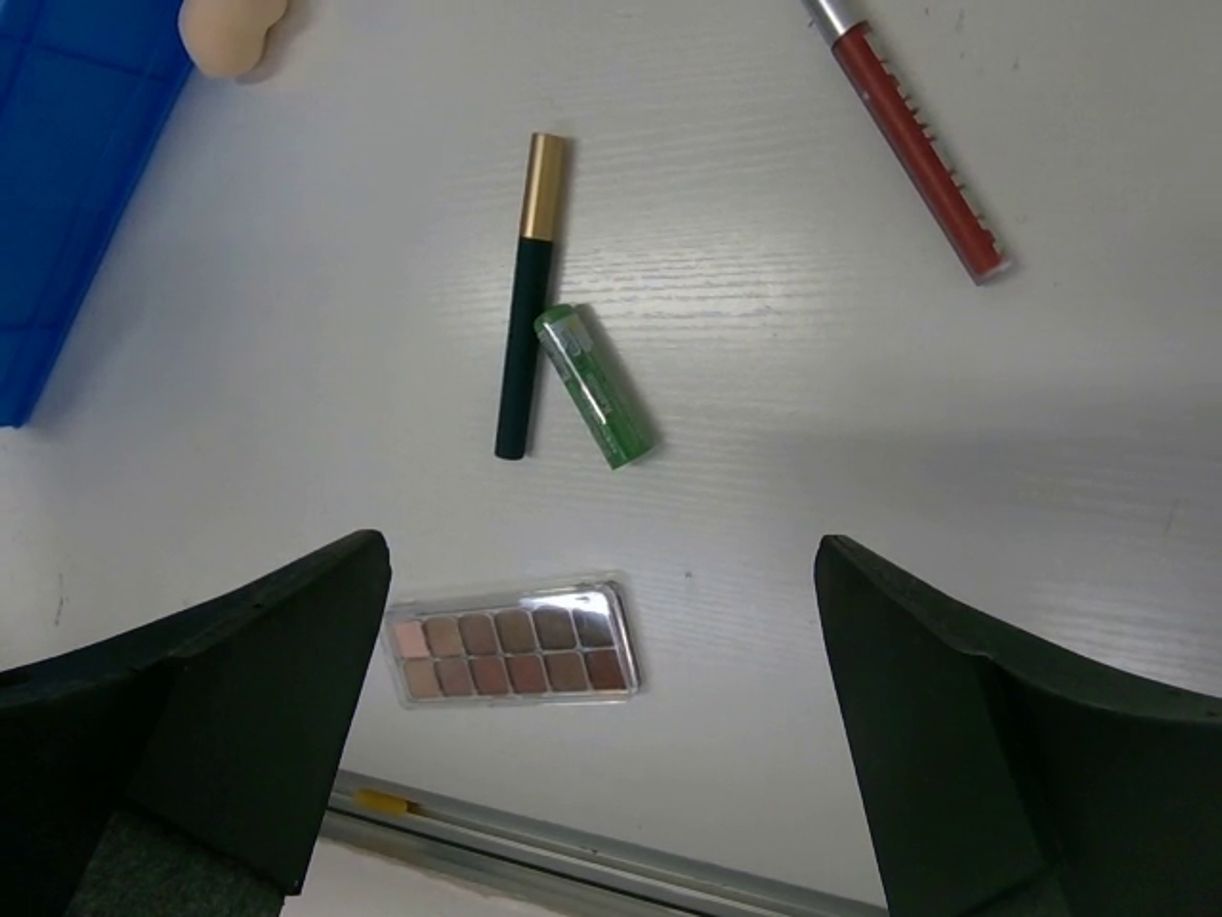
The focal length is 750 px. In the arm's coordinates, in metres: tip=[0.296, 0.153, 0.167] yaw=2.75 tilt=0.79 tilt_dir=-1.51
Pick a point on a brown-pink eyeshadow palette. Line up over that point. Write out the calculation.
Brown-pink eyeshadow palette: at (548, 644)
Going straight down, the gripper lands at: (774, 439)
Gap right in the image ≈ -0.096 m
Gap up in the image ≈ -0.100 m
Image right, in the arm's axes = (cos(yaw), sin(yaw)) = (cos(2.75), sin(2.75)) = (-0.924, 0.382)
Image up, in the arm's axes = (-sin(yaw), cos(yaw)) = (-0.382, -0.924)
Move = gap right * image right + gap up * image up = -0.096 * (-0.924, 0.382) + (-0.100) * (-0.382, -0.924) = (0.127, 0.056) m
Goal = tip + move = (0.296, 0.153) + (0.127, 0.056) = (0.423, 0.209) m
Length of the move = sqrt(0.127^2 + 0.056^2) = 0.139 m
Lined up to begin with (within 0.02 m)? 0.139 >= 0.02, so no
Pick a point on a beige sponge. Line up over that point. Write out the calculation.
Beige sponge: at (222, 29)
Going straight down, the gripper lands at: (774, 439)
Gap right in the image ≈ -0.234 m
Gap up in the image ≈ 0.164 m
Image right, in the arm's axes = (cos(yaw), sin(yaw)) = (cos(2.75), sin(2.75)) = (-0.924, 0.382)
Image up, in the arm's axes = (-sin(yaw), cos(yaw)) = (-0.382, -0.924)
Move = gap right * image right + gap up * image up = -0.234 * (-0.924, 0.382) + 0.164 * (-0.382, -0.924) = (0.154, -0.241) m
Goal = tip + move = (0.296, 0.153) + (0.154, -0.241) = (0.450, -0.088) m
Length of the move = sqrt(0.154^2 + (-0.241)^2) = 0.286 m
Lined up to begin with (within 0.02 m)? 0.286 >= 0.02, so no
